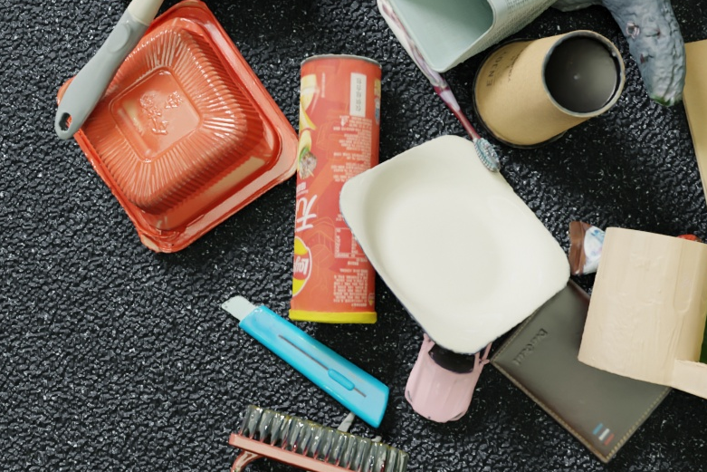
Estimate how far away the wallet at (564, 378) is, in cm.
67.3
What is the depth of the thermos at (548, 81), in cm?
64.5
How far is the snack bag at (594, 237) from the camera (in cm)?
67.4
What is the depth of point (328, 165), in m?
0.647
